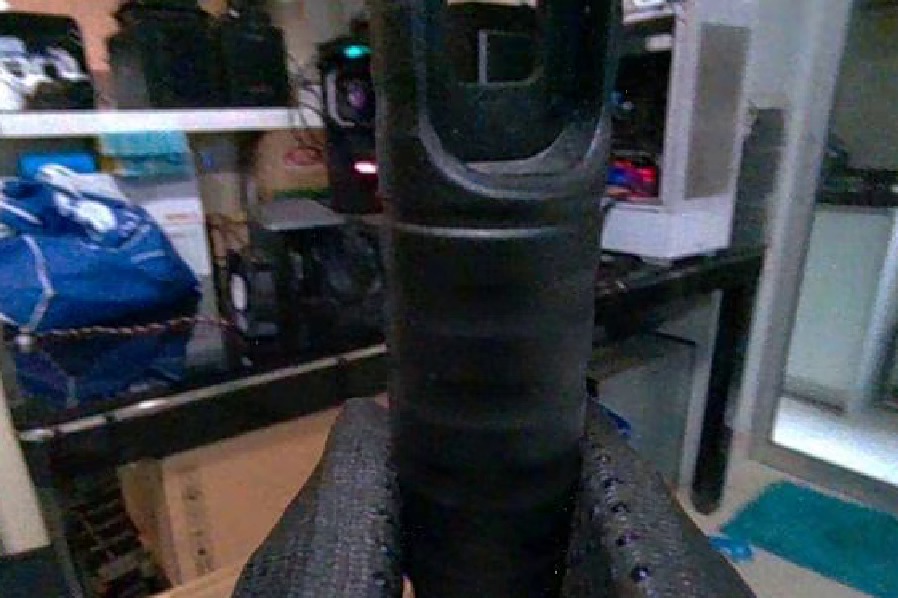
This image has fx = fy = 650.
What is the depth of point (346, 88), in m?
1.174
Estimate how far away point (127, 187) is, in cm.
121.9
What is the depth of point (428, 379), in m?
0.071
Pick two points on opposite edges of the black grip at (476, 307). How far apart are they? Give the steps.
Physical size ≈ 2.2 cm
Endpoints: (389, 307), (593, 307)
Size in the image = 593 - 389 = 204 px
